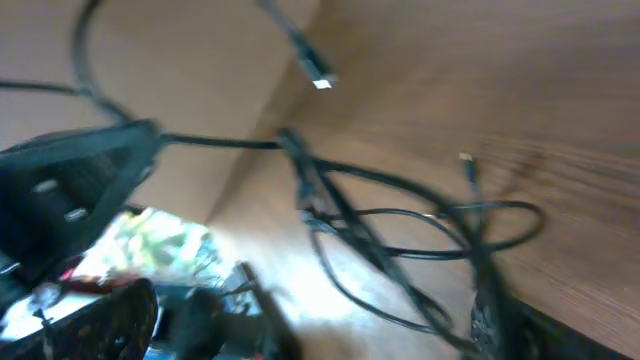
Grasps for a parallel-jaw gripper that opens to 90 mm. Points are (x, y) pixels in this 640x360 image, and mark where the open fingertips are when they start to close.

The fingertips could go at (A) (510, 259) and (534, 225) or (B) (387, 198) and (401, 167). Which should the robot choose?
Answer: B

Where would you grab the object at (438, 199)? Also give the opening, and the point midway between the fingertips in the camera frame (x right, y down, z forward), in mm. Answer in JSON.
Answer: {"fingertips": [[400, 198], [414, 173]], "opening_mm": 36, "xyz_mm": [112, 8, 405]}

